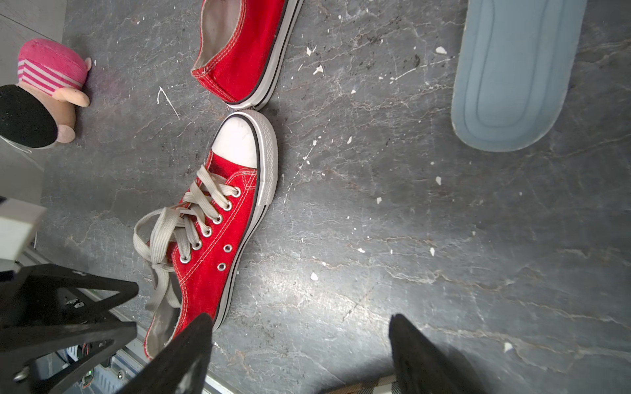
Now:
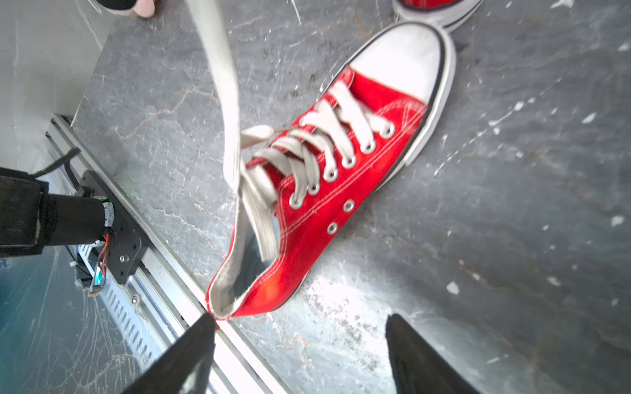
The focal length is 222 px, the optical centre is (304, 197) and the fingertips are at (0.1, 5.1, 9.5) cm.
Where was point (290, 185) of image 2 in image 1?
[177, 249]
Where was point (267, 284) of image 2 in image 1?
[186, 320]
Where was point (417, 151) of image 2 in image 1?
[271, 191]
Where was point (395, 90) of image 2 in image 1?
[235, 164]
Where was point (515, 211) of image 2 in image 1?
[331, 212]
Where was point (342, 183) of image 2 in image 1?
[217, 235]
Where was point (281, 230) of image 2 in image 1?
[179, 281]
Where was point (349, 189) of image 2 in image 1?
[224, 237]
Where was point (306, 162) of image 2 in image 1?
[186, 229]
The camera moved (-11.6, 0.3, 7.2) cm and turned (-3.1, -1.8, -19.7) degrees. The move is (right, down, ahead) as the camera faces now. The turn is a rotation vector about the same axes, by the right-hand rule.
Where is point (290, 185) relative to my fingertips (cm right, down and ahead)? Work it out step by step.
Match in image 1: (177, 249)
Lens distortion: small
Without the rotation = (177, 249) rotated by (3.1, 1.8, 19.7) degrees = (179, 193)
Disparity in x = 179 - 290 = -111 px
Pixels from centre = 179 - 304 = -125 px
Depth = (focal length * move right - pixels from centre * move ahead) / disparity = (222 * (-11.6) - (-125) * 7.2) / (-111) = (-2575.2 - (-900)) / (-111) = -1675.2 / (-111) = 15.1 cm
Right of the camera = (x - centre x) * depth / focal length = (290 - 304) * 15.1 / 222 = -1.0 cm
Down from the camera = (y - centre y) * depth / focal length = (185 - 197) * 15.1 / 222 = -0.8 cm
From the fingertips = (right, down, depth) - fingertips = (-1.0, -0.8, 15.1) - (0.1, 5.1, 9.5) = (-1.1, -5.9, 5.6) cm
Between the fingers? no
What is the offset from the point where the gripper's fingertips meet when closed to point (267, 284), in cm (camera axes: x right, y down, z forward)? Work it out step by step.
Match in image 1: (186, 320)
Lens distortion: small
Without the rotation = (186, 320) rotated by (3.1, 1.8, 19.7) degrees = (166, 260)
Disparity in x = 166 - 267 = -101 px
Pixels from centre = 166 - 304 = -138 px
Depth = (focal length * move right - pixels from centre * move ahead) / disparity = (222 * (-11.6) - (-138) * 7.2) / (-101) = (-2575.2 - (-993.6)) / (-101) = -1581.6 / (-101) = 15.7 cm
Right of the camera ~ -2.6 cm
Down from the camera ~ 5.8 cm
From the fingertips = (right, down, depth) - fingertips = (-2.6, 5.8, 15.7) - (0.1, 5.1, 9.5) = (-2.7, 0.7, 6.2) cm
Between the fingers? no
